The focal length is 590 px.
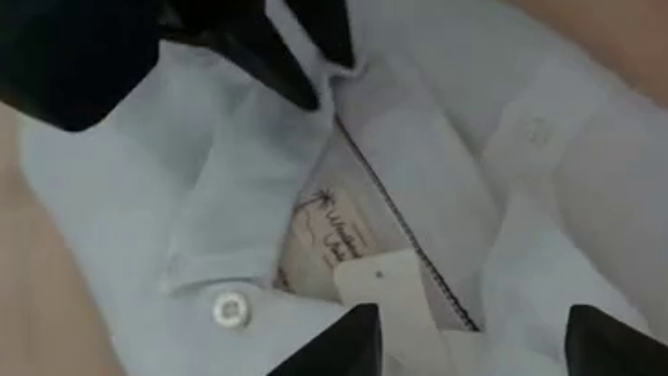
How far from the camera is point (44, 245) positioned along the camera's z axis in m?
0.369

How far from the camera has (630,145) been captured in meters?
0.235

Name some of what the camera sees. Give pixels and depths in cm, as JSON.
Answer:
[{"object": "white button", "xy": [229, 311], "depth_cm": 24.3}]

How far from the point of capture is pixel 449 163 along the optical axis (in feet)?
0.849

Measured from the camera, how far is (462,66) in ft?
0.929

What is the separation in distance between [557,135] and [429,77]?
0.070m

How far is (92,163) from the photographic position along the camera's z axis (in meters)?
0.312

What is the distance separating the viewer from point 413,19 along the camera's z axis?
1.013 ft

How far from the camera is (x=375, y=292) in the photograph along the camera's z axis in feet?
0.777

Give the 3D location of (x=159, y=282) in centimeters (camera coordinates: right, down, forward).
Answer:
(-7.3, 4.1, 26.4)

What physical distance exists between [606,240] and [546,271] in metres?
0.037

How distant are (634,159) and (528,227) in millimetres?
58

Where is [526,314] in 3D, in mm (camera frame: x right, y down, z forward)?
(69, 46, 204)

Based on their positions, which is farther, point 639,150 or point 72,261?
point 72,261

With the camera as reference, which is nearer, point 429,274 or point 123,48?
point 123,48

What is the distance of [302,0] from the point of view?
0.819ft

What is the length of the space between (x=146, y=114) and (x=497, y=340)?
7.81 inches

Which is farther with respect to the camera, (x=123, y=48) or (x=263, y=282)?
(x=263, y=282)
